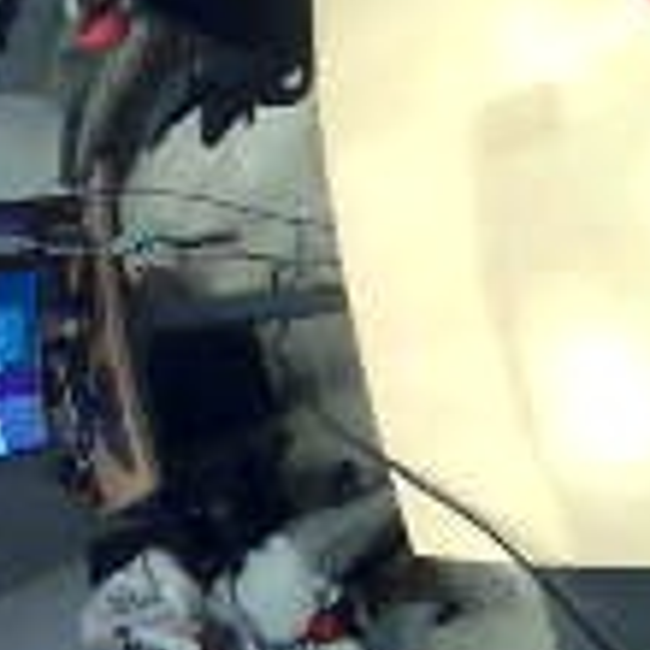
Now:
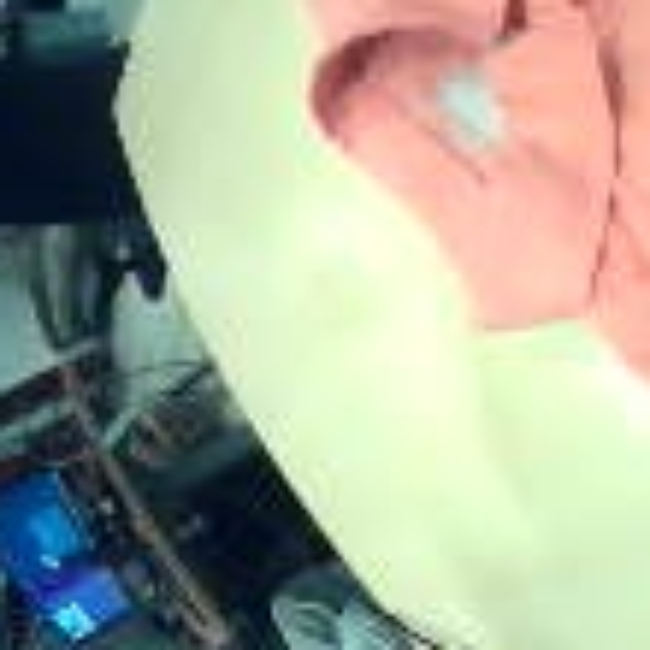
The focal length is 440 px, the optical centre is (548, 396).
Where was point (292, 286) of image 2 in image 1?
[489, 108]
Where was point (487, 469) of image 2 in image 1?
[607, 291]
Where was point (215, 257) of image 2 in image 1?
[407, 71]
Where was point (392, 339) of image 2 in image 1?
[573, 167]
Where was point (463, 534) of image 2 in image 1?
[547, 355]
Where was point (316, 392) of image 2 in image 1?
[459, 200]
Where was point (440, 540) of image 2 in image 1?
[516, 360]
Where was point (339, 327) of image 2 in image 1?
[522, 149]
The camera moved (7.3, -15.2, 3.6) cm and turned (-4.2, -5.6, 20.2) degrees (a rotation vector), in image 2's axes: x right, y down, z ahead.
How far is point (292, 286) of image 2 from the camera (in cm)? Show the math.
Same point in image 1: (489, 108)
Lens distortion: too large to triangulate
Depth ≈ 26.5 cm
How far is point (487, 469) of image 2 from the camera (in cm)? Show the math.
Same point in image 1: (607, 291)
Lens distortion: small
Without the rotation = (607, 291) rotated by (4.2, 5.6, -20.2) degrees = (605, 233)
Parallax in y = 233 - 469 = -236 px
Pixels from centre = 233 - 396 = -163 px
Depth = (focal length × move down - pixels from centre × move ahead) / parallax = (440 × (-15.2) - (-163) × 3.6) / (-236) = (-6688 - (-586.8)) / (-236) = -6101.2 / (-236) = 25.9 cm
